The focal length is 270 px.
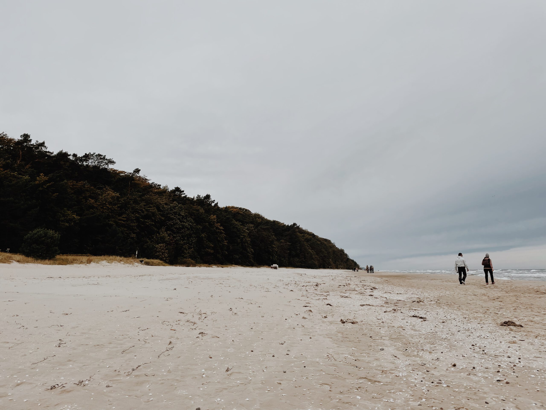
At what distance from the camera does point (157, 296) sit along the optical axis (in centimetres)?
825

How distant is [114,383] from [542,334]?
779 centimetres

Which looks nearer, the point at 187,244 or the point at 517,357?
the point at 517,357

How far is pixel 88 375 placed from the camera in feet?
10.9

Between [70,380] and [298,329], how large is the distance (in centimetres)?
400

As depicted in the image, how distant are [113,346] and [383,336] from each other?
4.96m

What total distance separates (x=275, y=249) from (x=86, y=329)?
5645 centimetres

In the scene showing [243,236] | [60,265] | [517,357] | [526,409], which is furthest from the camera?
[243,236]

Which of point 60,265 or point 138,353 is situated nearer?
point 138,353

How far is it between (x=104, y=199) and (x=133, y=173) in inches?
665

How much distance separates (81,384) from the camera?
10.1 feet

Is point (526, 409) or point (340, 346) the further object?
point (340, 346)

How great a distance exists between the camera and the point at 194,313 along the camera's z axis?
21.5ft

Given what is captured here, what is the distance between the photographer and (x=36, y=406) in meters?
2.60

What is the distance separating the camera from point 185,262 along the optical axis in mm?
34281

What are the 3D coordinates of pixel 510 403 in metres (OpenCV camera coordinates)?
(2.57, 2.15, 2.92)

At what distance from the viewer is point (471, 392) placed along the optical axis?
10.5ft

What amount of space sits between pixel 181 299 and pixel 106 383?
5119 mm

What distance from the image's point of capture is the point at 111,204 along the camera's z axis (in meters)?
32.8

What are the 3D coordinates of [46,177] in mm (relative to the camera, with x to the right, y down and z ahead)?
(-22897, -2812, 27281)

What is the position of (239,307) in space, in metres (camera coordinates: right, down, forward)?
(-0.93, 2.88, 7.60)

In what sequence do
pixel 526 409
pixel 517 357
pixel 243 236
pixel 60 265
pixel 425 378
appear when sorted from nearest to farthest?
pixel 526 409 < pixel 425 378 < pixel 517 357 < pixel 60 265 < pixel 243 236

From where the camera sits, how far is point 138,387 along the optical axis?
10.3 feet
